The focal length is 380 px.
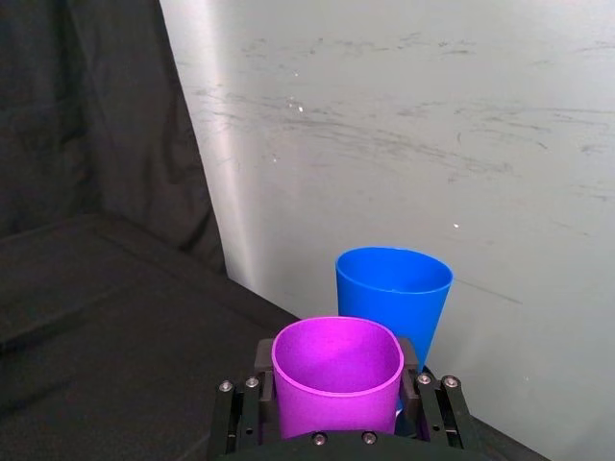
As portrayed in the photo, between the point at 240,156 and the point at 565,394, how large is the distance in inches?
29.82

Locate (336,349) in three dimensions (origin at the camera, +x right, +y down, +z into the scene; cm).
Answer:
(1.3, 5.1, 16.4)

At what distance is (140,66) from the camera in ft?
2.396

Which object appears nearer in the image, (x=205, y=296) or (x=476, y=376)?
(x=205, y=296)

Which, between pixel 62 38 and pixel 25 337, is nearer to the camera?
pixel 25 337

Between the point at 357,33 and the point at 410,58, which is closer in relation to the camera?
the point at 410,58

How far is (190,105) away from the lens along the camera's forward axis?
0.968 m

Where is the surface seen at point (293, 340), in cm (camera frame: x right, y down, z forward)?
(-0.6, 4.6, 15.8)

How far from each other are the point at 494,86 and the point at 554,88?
66mm

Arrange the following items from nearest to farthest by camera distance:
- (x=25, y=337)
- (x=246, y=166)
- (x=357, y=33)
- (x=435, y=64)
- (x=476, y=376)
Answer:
(x=25, y=337), (x=435, y=64), (x=357, y=33), (x=476, y=376), (x=246, y=166)

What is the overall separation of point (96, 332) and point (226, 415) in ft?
1.243

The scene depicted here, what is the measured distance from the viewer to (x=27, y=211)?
69.9cm

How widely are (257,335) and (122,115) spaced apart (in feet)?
1.873

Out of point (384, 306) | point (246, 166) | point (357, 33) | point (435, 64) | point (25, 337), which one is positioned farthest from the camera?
point (246, 166)

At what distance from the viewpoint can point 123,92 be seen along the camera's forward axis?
2.420 ft

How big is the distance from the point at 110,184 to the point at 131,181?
41 mm

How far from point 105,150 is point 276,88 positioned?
365mm

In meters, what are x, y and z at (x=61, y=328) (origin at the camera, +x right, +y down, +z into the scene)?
(-0.289, 0.116, 0.443)

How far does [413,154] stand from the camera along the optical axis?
22.51 inches

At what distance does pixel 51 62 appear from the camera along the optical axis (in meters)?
0.657

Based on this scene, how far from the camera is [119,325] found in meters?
0.448

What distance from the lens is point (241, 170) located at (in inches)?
35.90

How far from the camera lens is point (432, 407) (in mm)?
127
